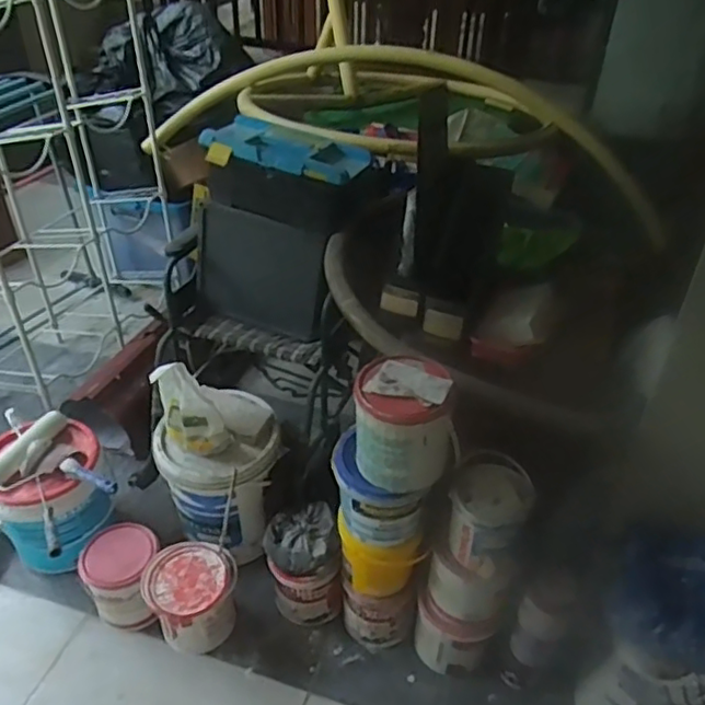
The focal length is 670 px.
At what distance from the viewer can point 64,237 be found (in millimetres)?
2443

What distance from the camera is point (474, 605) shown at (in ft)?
4.632

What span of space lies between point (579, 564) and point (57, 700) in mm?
1224

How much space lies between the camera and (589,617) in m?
1.520

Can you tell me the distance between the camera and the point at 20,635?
1633 millimetres

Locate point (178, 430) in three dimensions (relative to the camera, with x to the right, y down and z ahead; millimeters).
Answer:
(-412, 186, 1585)

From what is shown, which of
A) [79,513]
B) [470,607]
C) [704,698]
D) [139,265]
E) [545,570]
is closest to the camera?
[704,698]

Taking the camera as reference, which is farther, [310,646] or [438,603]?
[310,646]

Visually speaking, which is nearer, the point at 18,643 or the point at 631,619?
the point at 631,619

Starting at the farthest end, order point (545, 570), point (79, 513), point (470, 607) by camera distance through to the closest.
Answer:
point (79, 513), point (545, 570), point (470, 607)

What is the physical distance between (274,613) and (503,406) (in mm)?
755

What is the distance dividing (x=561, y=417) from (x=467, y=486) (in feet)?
1.029

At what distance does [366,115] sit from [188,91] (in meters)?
0.681

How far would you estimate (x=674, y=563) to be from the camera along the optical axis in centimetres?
127.0

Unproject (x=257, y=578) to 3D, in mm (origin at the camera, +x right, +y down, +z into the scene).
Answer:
(-238, 568, 1676)

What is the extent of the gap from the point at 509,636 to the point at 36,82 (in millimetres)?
2362

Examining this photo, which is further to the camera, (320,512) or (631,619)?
(320,512)

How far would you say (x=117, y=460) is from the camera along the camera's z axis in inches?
80.00

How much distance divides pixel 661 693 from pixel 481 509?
1.616 ft

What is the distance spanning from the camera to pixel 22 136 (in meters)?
2.060

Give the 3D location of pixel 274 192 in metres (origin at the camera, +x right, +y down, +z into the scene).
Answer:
(-0.193, -0.395, 1.644)

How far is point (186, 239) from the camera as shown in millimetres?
1837

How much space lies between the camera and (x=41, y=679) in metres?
1.562
